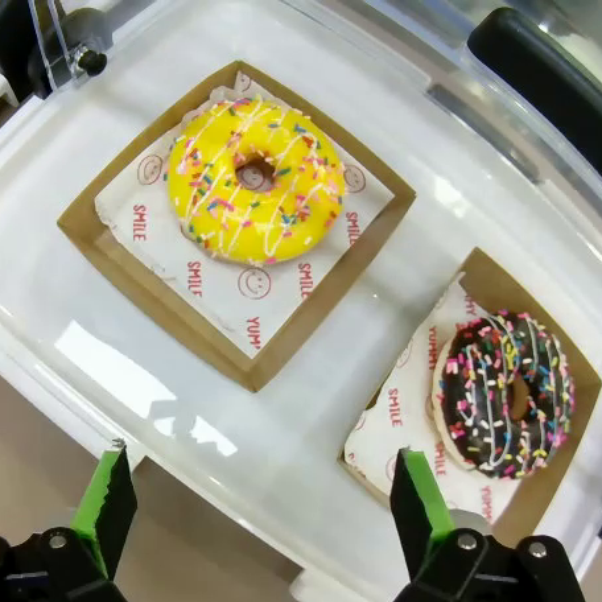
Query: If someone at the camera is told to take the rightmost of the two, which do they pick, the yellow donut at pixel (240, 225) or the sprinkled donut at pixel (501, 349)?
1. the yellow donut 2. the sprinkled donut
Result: 2
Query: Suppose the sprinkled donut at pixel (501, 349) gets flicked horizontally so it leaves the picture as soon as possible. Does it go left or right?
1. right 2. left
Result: 1
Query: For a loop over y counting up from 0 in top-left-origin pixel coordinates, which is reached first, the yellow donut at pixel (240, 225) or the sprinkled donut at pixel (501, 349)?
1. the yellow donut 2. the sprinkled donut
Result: 1
